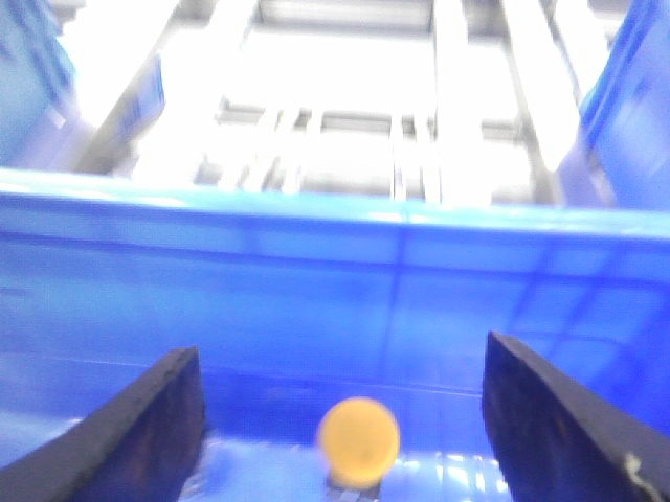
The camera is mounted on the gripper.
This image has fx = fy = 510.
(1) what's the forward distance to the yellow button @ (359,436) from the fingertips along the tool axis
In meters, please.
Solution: Around 0.100 m forward.
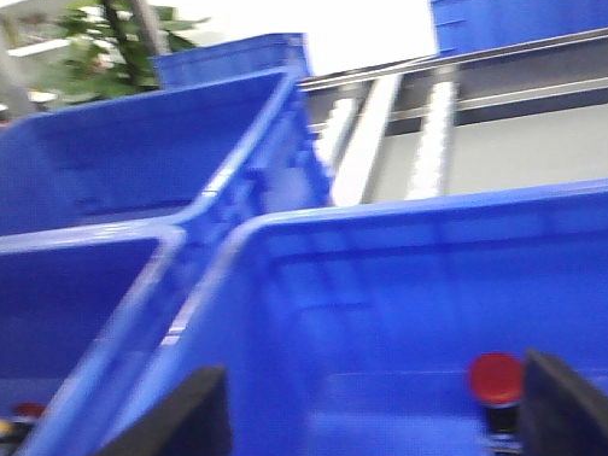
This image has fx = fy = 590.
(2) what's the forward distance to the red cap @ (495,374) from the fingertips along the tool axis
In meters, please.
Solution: Around 0.224 m forward.
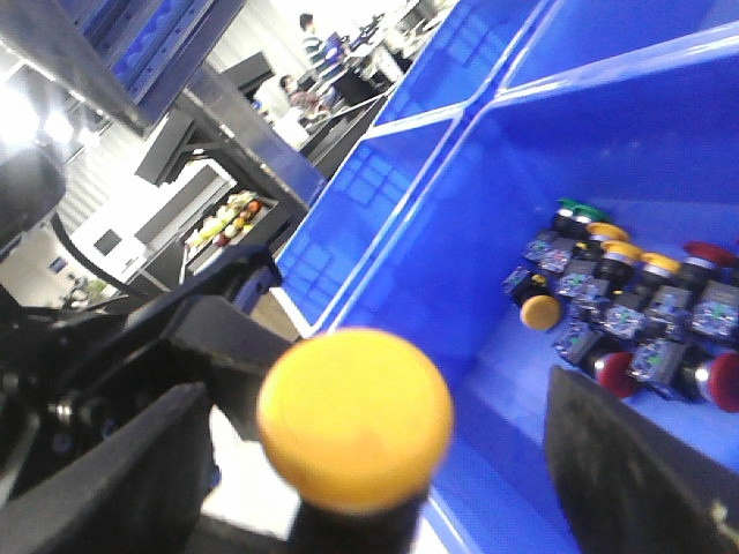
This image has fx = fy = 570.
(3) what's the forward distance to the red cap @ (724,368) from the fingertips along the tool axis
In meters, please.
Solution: Around 0.220 m forward.
